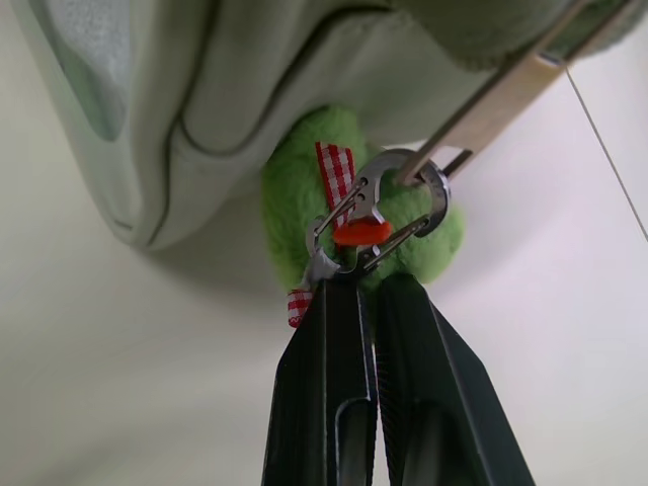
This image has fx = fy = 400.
Tell me how far into the scene the spot at <623, 212> sits, measured from the camera.

Approx. 22.1cm.

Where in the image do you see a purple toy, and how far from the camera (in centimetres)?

Not in view.

